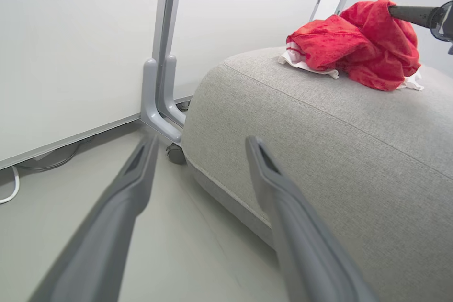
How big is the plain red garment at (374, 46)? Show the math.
Real size ≈ 15.7 cm
Opposite edges: (316, 70), (414, 31)
Apparent size = √((414 − 316)² + (70 − 31)²) = 105 px
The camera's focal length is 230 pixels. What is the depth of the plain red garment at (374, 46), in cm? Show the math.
Depth = focal length × real size / apparent size = 230 × 15.7 / 105 = 34.4 cm
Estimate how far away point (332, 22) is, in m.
0.364
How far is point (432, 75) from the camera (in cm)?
56.9
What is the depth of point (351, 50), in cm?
34.4
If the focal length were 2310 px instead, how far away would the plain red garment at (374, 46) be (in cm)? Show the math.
Depth = focal length × real size / apparent size = 2310 × 15.7 / 105 = 345.4 cm
